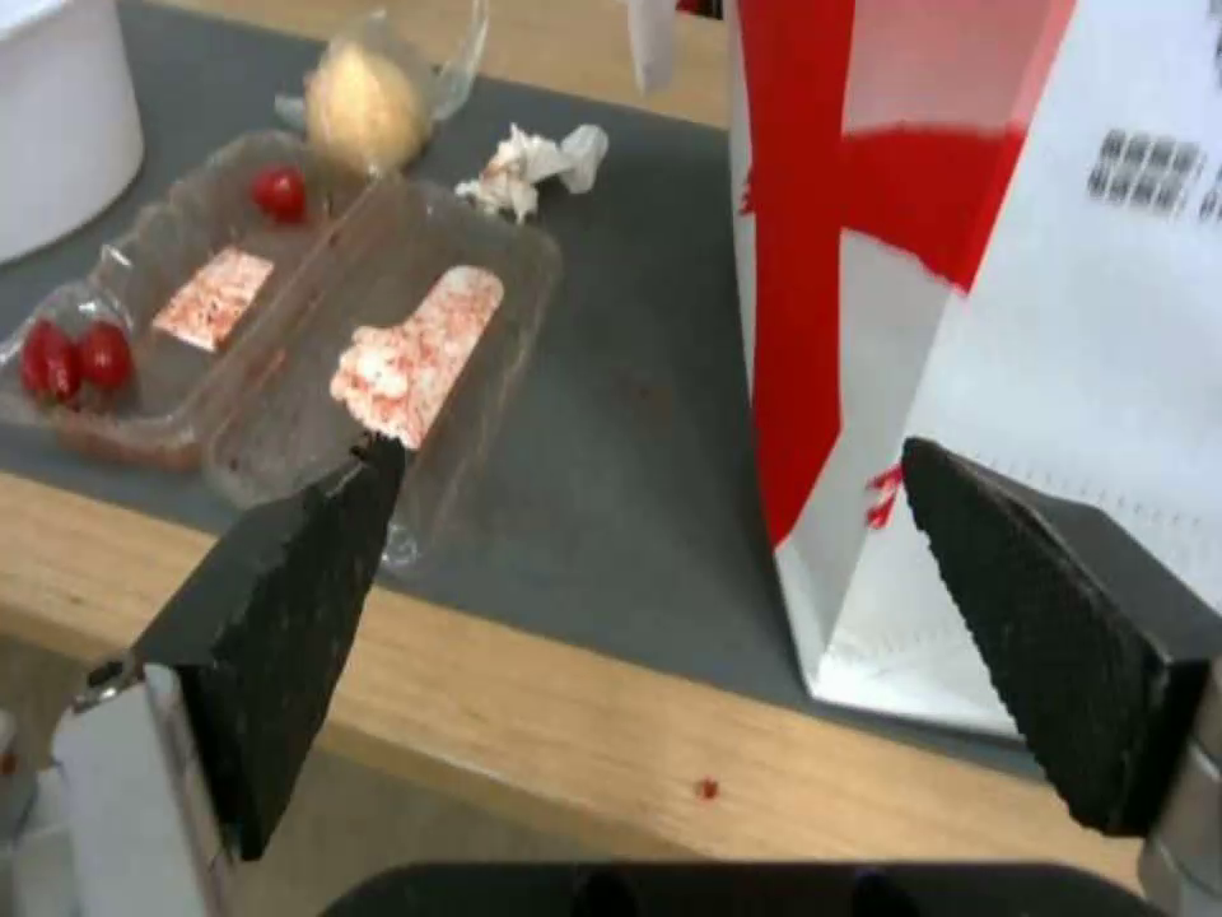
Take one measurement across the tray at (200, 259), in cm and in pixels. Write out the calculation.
Real size ≈ 19.9 cm
Edges: (70, 445), (288, 135)
Size in the image = √((288 − 70)² + (445 − 135)²) = 379 px
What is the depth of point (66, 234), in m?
0.363
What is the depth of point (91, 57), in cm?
34.4
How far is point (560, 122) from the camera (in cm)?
51.7
